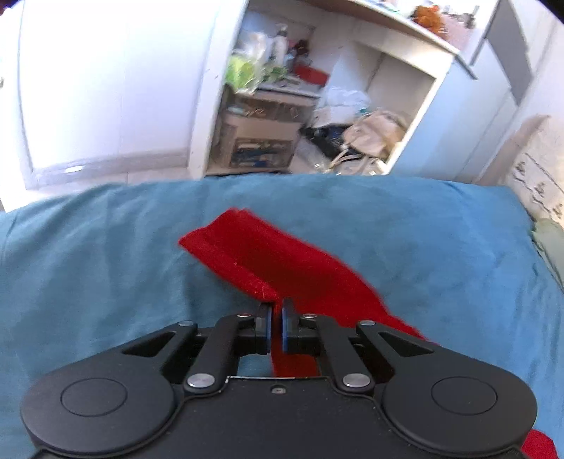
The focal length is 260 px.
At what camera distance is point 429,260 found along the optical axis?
261mm

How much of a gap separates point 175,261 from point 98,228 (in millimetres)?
67

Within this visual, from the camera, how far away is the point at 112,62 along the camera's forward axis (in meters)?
0.532

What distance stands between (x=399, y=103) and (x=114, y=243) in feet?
2.664

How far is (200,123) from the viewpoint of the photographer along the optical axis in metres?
0.740

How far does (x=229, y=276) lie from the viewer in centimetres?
15.6

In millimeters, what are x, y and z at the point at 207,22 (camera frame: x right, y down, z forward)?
(-217, -666, 561)

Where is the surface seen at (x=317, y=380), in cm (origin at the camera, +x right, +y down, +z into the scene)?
(1.0, 3.6, 6.1)

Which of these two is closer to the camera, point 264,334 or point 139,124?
point 264,334

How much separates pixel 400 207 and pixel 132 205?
11.48 inches

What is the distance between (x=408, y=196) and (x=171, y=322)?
1.058 feet

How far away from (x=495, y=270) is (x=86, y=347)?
52.0 centimetres

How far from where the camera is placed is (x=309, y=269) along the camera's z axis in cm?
16.7

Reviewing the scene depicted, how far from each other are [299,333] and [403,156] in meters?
0.666

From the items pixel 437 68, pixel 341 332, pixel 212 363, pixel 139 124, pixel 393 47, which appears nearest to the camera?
pixel 212 363

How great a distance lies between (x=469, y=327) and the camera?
0.220 meters

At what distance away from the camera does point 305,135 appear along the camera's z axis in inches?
31.58

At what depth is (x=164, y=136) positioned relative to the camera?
0.813 m

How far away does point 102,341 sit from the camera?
0.117m

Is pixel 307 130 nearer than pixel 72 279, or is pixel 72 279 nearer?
pixel 72 279

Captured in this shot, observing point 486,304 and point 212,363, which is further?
point 486,304

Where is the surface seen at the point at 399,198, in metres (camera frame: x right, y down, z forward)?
(0.157, -0.057, 0.311)

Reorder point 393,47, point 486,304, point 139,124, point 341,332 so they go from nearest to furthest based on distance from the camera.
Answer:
point 341,332, point 486,304, point 393,47, point 139,124
